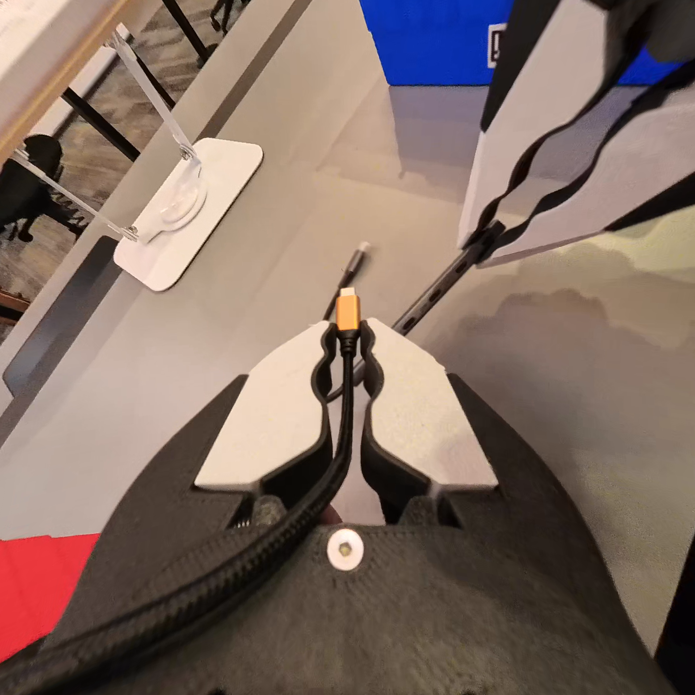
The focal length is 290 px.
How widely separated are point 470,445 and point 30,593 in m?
0.266

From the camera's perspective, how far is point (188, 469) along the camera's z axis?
0.215 feet

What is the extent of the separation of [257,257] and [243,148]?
189mm

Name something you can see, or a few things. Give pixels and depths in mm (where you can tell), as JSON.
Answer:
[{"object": "grey table", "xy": [169, 357], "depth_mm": 308}, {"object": "black braided usb-c cable", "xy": [272, 547]}, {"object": "slim grey hub", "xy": [440, 289], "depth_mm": 162}, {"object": "grey plug", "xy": [355, 259], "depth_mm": 250}, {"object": "blue bin", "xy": [432, 41], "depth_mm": 260}]

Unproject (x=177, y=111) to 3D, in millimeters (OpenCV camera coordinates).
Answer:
(-301, -419, 517)

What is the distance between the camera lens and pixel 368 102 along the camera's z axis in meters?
0.329

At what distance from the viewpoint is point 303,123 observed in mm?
362

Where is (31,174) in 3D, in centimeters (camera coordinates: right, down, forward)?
(-135.0, -73.9, 124.5)

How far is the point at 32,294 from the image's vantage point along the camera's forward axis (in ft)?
6.826

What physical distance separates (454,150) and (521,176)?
0.169 m

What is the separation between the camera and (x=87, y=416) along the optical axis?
1.067 ft

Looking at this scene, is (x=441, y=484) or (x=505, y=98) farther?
(x=505, y=98)

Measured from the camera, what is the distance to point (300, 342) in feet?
0.357

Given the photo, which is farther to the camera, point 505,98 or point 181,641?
point 505,98

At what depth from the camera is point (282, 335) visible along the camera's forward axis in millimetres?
263

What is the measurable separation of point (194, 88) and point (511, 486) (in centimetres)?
74.4

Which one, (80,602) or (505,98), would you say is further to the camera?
(505,98)

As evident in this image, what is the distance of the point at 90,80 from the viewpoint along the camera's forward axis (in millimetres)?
3114
